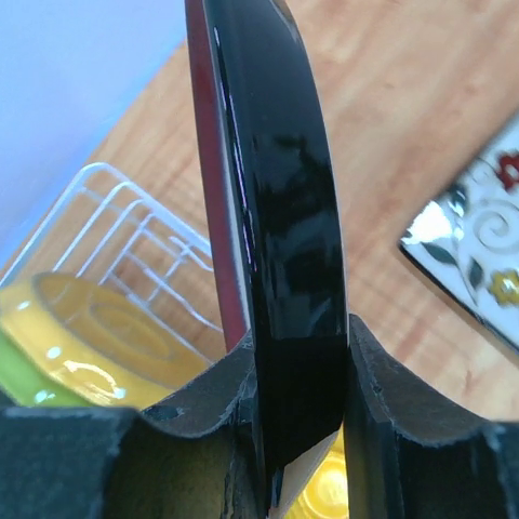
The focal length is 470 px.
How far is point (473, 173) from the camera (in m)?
0.442
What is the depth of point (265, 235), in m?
0.099
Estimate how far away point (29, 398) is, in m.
0.296
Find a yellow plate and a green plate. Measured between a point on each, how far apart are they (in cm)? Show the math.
Yellow plate: pixel (102, 348), depth ≈ 31.8 cm
Green plate: pixel (18, 377), depth ≈ 29.8 cm
Offset in the image plane ≈ 4.8 cm
Depth offset = 31.8 - 29.8 = 2.0 cm
Distance = √(offset in the image plane² + depth offset²) = √(4.8² + 2.0²) = 5.2 cm
